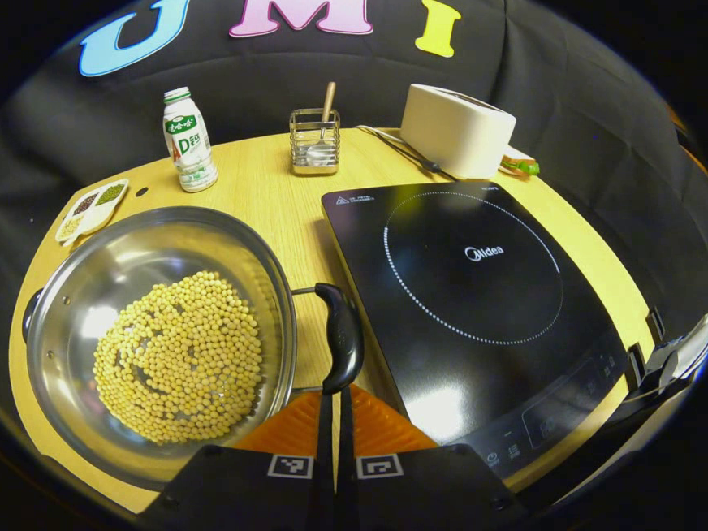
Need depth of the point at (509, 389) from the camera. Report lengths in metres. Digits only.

0.144

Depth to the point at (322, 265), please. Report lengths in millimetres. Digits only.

269

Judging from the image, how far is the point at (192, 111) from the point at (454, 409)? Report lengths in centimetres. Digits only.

47.3

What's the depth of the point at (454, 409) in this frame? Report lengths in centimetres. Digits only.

13.7

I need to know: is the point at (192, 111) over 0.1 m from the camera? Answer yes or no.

Yes.

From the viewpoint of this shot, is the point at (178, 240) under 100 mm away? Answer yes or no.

No.

